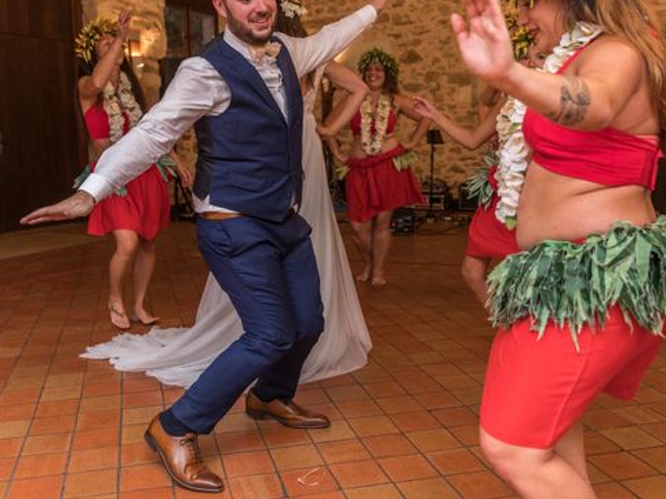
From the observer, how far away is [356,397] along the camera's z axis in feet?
11.6

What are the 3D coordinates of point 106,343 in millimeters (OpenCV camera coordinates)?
(-1235, 515, 4285)

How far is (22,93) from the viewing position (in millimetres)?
8705

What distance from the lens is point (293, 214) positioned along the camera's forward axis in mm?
2831

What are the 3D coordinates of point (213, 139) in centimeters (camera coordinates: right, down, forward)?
(-39, -36, 256)

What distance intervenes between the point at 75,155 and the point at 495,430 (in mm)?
8593

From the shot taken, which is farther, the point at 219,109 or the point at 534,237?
the point at 219,109

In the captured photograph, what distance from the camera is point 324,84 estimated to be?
446 inches

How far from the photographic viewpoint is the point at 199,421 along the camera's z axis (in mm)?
2666

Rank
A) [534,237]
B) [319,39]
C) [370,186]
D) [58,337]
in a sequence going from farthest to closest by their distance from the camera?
1. [370,186]
2. [58,337]
3. [319,39]
4. [534,237]

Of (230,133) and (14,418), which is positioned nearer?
(230,133)

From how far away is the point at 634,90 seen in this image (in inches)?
64.5

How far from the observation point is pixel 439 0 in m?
10.8

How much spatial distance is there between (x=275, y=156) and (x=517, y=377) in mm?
1243

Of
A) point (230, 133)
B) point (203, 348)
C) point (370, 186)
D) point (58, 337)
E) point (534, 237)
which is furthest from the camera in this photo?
point (370, 186)

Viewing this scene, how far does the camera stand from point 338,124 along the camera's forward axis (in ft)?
12.9

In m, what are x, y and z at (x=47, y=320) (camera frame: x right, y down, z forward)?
(-1.78, 0.44, 4.90)

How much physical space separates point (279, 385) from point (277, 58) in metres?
1.29

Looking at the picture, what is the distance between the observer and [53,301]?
542 centimetres

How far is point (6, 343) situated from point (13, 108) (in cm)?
501

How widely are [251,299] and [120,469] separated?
0.81 metres

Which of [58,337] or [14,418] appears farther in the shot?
[58,337]

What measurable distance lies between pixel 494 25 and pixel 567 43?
46 cm
